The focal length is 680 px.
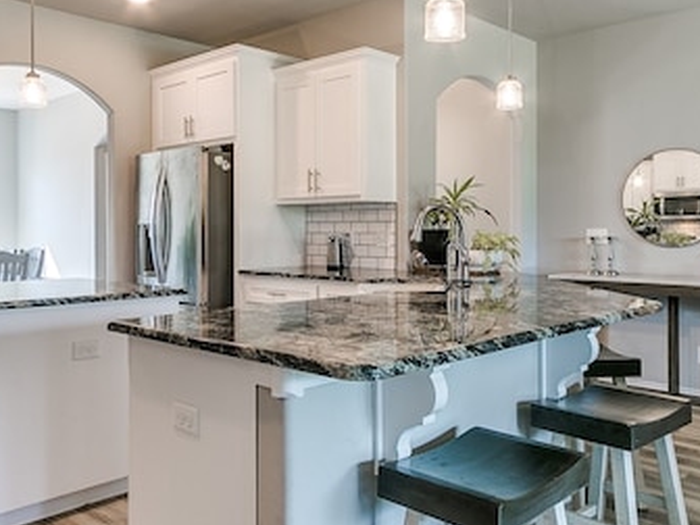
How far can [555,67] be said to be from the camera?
5655 millimetres

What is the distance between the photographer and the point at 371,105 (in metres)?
4.21

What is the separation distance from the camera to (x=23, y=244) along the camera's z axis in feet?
29.1

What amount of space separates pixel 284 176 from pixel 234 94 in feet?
2.12

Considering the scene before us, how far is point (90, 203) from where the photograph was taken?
785 centimetres

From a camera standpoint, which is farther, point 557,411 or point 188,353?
point 557,411

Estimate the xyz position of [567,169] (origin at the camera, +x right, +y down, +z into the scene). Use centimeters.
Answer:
(169, -75, 564)

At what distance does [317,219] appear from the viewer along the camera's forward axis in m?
4.92

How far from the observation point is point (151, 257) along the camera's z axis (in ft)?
15.2

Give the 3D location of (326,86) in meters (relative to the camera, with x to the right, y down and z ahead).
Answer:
(-0.17, -1.14, 4.32)

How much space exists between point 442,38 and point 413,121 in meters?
1.96

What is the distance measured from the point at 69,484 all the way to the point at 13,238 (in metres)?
7.23

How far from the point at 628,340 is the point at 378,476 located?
430 centimetres

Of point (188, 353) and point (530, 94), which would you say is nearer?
point (188, 353)

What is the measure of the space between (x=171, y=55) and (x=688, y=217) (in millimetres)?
3957

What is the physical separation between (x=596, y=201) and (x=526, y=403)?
3583 mm

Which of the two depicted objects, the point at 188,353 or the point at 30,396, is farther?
the point at 30,396

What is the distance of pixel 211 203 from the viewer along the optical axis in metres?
4.31

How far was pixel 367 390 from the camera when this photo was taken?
5.48ft

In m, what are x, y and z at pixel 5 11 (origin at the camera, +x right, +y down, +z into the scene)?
(-2.25, -1.64, 4.09)

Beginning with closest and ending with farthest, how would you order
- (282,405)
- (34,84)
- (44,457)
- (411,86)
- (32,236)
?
1. (282,405)
2. (44,457)
3. (34,84)
4. (411,86)
5. (32,236)

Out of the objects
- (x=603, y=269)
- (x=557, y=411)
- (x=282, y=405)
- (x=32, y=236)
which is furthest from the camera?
(x=32, y=236)

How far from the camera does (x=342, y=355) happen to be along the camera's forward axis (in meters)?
1.37
